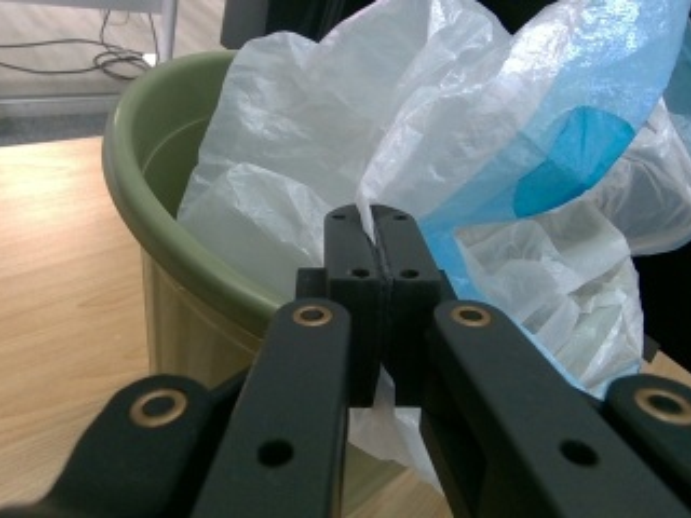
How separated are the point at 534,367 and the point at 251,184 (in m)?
0.119

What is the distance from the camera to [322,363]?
0.216ft

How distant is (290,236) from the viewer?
15.1 centimetres

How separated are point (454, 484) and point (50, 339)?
313 millimetres

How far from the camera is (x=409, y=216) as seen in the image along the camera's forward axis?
11.4 cm

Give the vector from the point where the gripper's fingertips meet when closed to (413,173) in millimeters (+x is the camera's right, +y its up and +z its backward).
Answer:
(16, 19, -20)

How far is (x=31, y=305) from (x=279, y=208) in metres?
0.255

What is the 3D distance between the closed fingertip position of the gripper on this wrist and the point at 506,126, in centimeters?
5.5

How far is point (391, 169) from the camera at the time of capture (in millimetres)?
127

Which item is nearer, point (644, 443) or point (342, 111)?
point (644, 443)

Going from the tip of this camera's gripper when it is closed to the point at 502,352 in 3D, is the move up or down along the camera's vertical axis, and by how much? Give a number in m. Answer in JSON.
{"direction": "down", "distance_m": 0.018}

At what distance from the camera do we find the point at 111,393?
0.289 m

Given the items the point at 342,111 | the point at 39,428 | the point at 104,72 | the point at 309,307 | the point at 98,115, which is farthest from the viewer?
the point at 104,72

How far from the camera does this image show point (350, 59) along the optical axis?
16.8 cm

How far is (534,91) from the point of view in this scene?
128 millimetres

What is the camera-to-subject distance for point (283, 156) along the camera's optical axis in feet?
0.543

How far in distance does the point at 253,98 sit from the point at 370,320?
119 millimetres

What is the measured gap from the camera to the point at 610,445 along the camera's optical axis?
52mm

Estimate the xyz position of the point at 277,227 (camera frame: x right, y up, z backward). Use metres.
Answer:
(-0.022, 0.010, -0.154)

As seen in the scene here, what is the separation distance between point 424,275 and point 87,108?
1875 mm

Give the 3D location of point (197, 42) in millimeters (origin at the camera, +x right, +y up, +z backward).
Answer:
(-743, 1090, -2328)

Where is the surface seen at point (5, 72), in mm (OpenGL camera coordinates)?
(-1202, 661, -1620)

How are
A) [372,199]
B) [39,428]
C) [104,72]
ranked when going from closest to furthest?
[372,199], [39,428], [104,72]

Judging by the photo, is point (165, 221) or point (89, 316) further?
point (89, 316)

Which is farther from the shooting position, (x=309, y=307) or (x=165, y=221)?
(x=165, y=221)

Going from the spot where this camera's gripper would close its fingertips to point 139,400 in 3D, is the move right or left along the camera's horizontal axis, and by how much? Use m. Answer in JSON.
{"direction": "left", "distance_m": 0.030}

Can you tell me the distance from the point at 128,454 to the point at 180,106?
0.190 m
